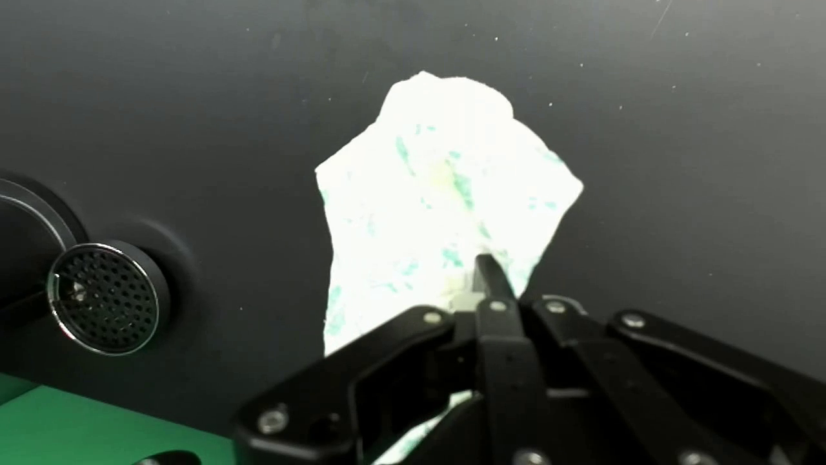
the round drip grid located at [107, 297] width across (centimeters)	8.8
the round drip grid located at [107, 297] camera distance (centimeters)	36.0
